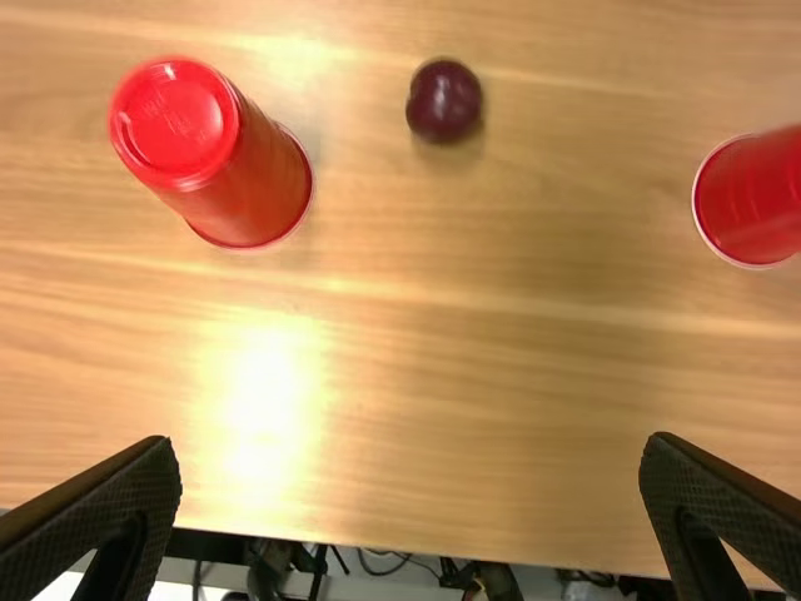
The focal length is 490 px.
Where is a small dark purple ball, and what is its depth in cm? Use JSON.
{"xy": [444, 102], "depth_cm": 30.3}
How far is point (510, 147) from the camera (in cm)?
34.6
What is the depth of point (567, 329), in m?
0.34
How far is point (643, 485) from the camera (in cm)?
8.1
